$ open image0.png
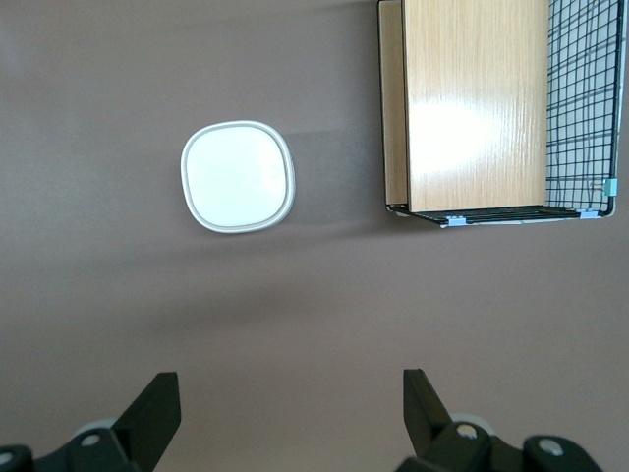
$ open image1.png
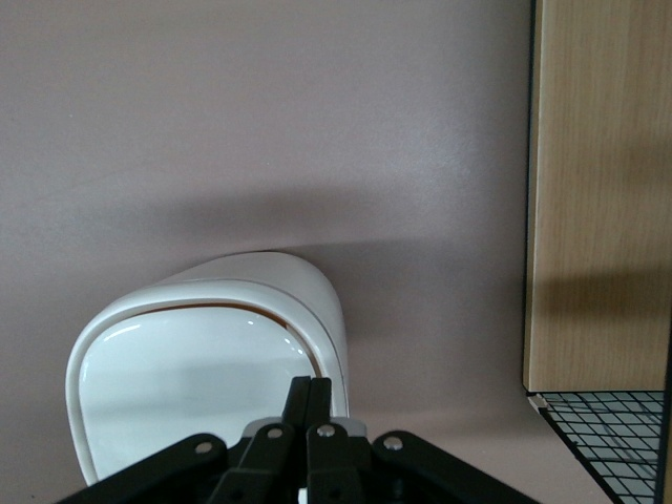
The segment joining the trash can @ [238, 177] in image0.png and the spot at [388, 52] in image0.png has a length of 28.9 cm.
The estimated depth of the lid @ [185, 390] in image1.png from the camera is 18.2 cm.
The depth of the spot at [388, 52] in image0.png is 53.8 cm.
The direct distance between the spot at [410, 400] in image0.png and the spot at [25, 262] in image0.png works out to 68.2 cm.
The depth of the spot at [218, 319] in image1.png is 17.7 cm.
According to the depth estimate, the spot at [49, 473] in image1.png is 35.0 cm from the camera.
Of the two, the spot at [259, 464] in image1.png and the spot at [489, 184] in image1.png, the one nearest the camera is the spot at [259, 464] in image1.png.
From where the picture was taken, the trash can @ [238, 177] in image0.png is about 44.5 cm away.
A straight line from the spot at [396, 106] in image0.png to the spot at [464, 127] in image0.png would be 15.6 cm long.
